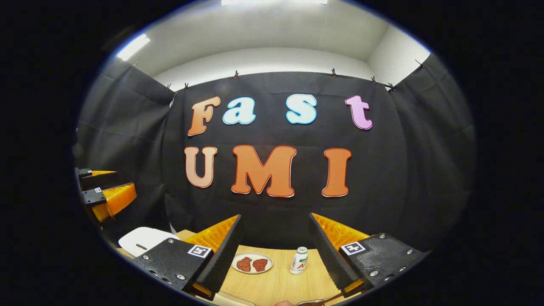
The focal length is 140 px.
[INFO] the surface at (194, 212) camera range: 0.761 m
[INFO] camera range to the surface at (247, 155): 0.756 m
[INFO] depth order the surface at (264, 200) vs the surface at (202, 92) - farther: the surface at (202, 92)
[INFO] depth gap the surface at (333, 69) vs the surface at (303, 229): 0.136 m
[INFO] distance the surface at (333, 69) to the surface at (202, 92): 1.066 m
